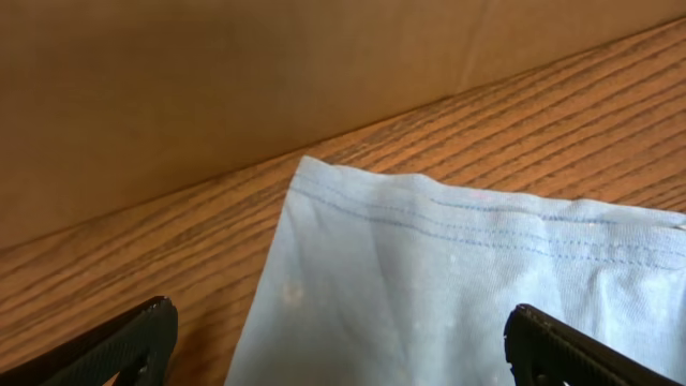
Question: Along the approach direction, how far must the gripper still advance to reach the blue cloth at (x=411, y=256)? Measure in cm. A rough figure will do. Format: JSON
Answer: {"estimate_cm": 5}

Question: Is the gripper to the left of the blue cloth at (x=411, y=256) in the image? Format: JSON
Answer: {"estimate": true}

